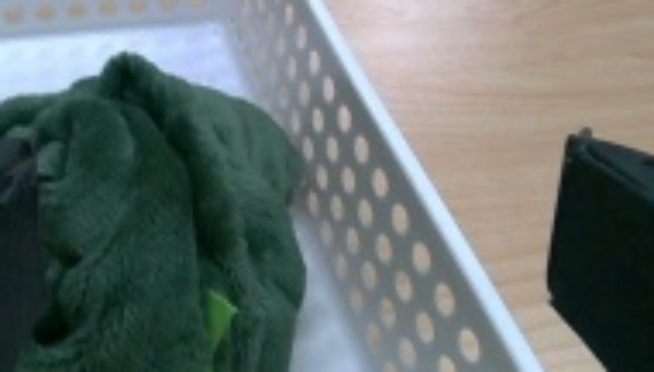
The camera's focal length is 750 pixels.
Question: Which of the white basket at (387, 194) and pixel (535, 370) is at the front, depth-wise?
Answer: pixel (535, 370)

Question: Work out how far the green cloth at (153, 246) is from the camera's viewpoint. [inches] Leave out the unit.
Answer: 6.5

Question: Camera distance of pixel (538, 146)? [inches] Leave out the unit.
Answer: 14.0

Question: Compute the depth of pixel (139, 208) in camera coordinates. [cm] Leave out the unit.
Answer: 16.4

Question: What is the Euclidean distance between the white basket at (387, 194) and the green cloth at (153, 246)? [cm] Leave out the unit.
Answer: 8.8

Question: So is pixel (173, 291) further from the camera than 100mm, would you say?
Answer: yes

